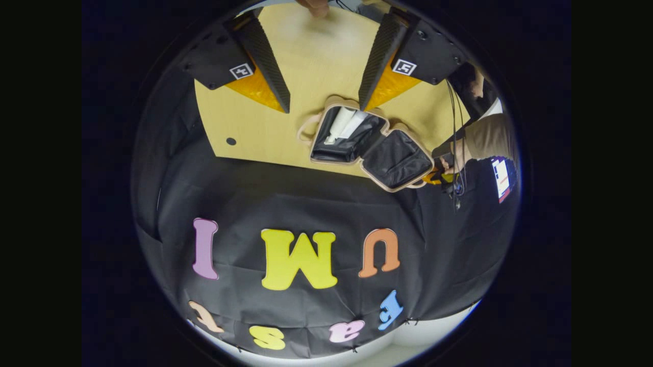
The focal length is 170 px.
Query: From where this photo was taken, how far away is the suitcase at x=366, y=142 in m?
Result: 0.631 m
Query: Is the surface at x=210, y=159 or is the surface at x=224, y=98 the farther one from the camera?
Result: the surface at x=210, y=159
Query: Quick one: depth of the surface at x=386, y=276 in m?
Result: 0.777 m
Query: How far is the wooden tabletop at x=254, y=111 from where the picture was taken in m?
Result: 0.537 m
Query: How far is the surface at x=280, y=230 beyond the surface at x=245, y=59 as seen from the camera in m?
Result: 0.650 m
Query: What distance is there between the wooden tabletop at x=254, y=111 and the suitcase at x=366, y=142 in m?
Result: 0.444 m
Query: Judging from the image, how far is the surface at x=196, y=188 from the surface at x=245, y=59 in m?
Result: 0.856 m
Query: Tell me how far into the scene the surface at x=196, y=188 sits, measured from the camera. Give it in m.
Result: 0.635 m
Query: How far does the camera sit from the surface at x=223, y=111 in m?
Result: 0.502 m
